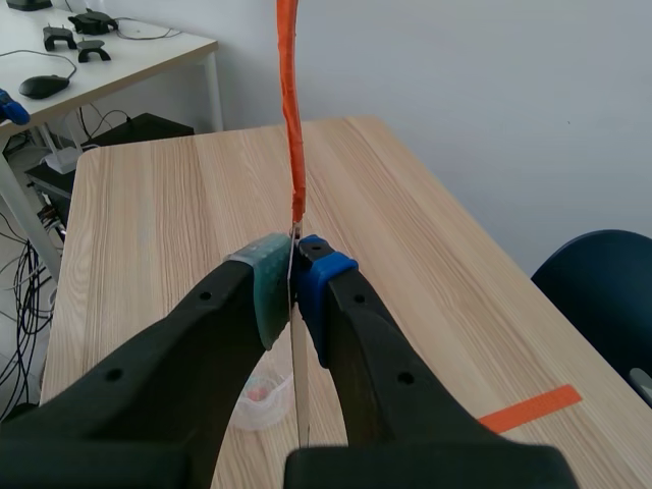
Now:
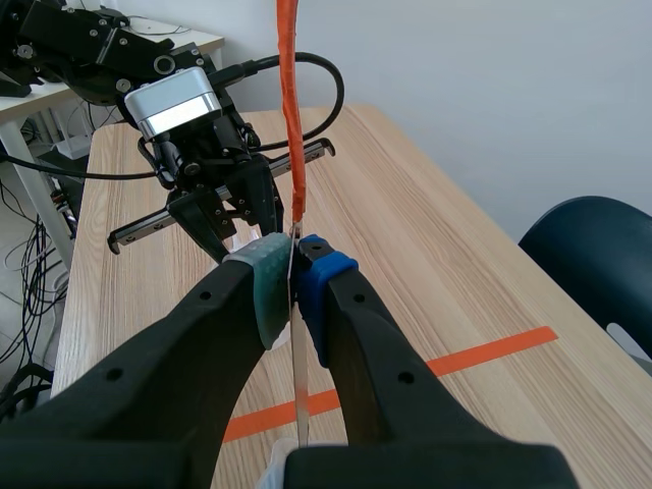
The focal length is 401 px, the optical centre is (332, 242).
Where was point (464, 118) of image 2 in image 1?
[471, 127]
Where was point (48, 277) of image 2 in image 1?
[41, 294]
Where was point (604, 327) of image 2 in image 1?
[628, 371]
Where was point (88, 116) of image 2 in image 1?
[80, 120]
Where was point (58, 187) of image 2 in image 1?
[49, 203]
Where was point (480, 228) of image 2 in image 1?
[492, 264]
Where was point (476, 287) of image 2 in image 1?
[490, 337]
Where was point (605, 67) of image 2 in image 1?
[624, 75]
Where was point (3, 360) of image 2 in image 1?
[2, 381]
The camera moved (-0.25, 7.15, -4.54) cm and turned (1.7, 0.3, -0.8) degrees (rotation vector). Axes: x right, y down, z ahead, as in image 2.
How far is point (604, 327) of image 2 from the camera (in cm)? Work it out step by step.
Same point in image 1: (628, 371)
Lens distortion: small
With the camera's turn undone = (628, 371) rotated by (-1.7, -0.3, 0.8) degrees = (626, 388)
Parallax in y = 388 − 327 = 61 px
Pixels from centre = 388 − 242 = 146 px
Depth = (focal length × move down − pixels from centre × move ahead) / parallax = (401 × 7.15 − 146 × (-4.54)) / 61 = (2867.15 − (-662.84)) / 61 = 3529.99 / 61 = 57.9 cm
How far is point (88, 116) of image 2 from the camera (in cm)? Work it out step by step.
Same point in image 1: (80, 120)
Lens distortion: small
With the camera's turn undone = (80, 120) rotated by (-1.7, -0.3, 0.8) degrees = (81, 129)
Parallax in y = 129 − 116 = 13 px
Pixels from centre = 129 − 242 = -113 px
Depth = (focal length × move down − pixels from centre × move ahead) / parallax = (401 × 7.15 − (-113) × (-4.54)) / 13 = (2867.15 − 513.02) / 13 = 2354.13 / 13 = 181.1 cm
